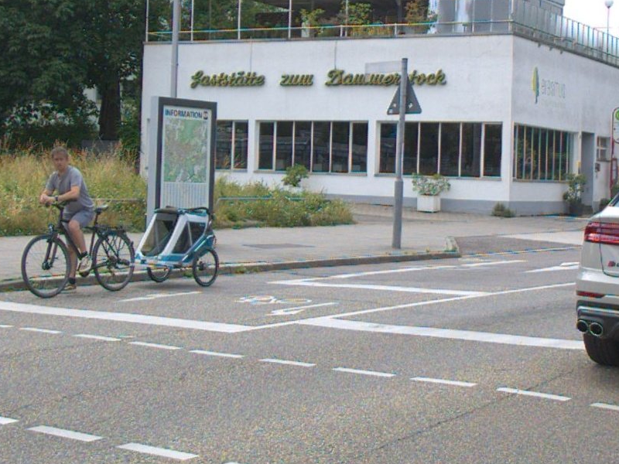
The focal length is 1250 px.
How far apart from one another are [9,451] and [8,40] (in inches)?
1580

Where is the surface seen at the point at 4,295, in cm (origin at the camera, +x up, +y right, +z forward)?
(-71, -355, 1463)

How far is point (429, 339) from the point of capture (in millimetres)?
11033

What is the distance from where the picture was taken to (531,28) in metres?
36.7

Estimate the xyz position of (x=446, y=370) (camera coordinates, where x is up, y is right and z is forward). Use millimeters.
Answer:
(-980, 1022, 9357)

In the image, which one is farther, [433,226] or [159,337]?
[433,226]

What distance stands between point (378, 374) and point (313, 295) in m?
5.69

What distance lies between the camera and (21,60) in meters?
40.6

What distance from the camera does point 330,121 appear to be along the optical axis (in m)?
38.1

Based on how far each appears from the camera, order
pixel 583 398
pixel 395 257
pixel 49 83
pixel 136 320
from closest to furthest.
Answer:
pixel 583 398 → pixel 136 320 → pixel 395 257 → pixel 49 83

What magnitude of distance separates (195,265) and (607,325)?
26.6 ft

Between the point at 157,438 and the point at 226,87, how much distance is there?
33453mm

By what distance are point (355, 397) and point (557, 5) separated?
39.2 m

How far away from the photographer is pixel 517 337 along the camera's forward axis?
36.9 feet

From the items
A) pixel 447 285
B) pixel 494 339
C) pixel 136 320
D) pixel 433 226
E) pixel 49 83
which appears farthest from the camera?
pixel 49 83

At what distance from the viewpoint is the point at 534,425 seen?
24.5 ft

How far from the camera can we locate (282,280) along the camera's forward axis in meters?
17.3

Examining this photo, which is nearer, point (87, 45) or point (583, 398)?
point (583, 398)

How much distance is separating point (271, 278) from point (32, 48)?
81.1 ft

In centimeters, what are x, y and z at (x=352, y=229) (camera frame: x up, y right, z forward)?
(6, 94, 2744)

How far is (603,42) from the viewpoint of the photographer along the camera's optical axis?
141 feet

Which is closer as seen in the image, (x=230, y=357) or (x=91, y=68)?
(x=230, y=357)

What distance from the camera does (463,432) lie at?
7.18 meters
